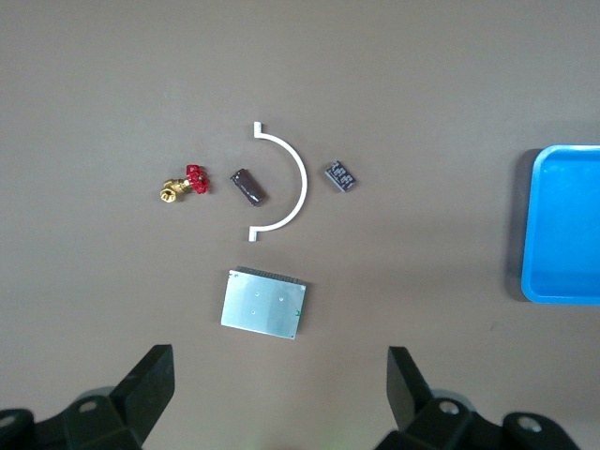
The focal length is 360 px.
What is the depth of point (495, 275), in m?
0.635
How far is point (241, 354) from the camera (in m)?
0.667
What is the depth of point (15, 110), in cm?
61.8
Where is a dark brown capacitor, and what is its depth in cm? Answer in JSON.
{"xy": [242, 178], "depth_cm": 60.3}
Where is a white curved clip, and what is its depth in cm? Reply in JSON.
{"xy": [259, 135], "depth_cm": 59.0}
